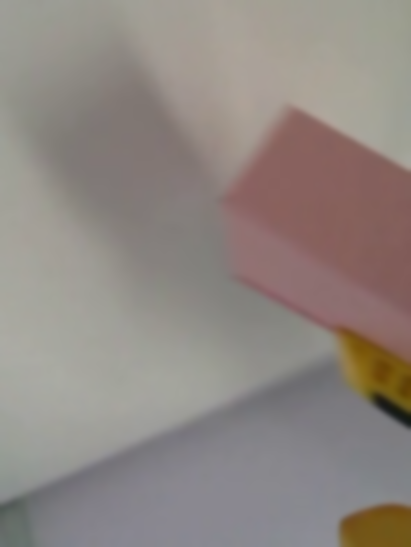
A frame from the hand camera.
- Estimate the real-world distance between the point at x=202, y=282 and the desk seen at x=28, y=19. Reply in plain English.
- Measured point to point, the point at x=202, y=282 and the desk seen at x=28, y=19 are 25.5 cm apart.
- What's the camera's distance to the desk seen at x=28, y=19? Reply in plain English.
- The depth of the desk seen at x=28, y=19 is 17.7 cm.
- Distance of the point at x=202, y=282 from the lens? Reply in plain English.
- In camera coordinates, the point at x=202, y=282 has a depth of 40.7 cm.
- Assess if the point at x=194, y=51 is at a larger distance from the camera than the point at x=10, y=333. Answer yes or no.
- no
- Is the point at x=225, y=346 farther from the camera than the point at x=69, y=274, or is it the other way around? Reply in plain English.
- Checking the point at x=225, y=346 against the point at x=69, y=274, the farther from the camera turns out to be the point at x=225, y=346.
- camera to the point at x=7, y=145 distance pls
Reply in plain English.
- The point at x=7, y=145 appears at a camera distance of 22.0 cm.
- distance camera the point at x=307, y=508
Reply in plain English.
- From the lens, the point at x=307, y=508 is about 73.4 cm away.
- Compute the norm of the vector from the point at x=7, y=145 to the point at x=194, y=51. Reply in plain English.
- Straight-line distance, the point at x=7, y=145 to the point at x=194, y=51: 8.6 cm.
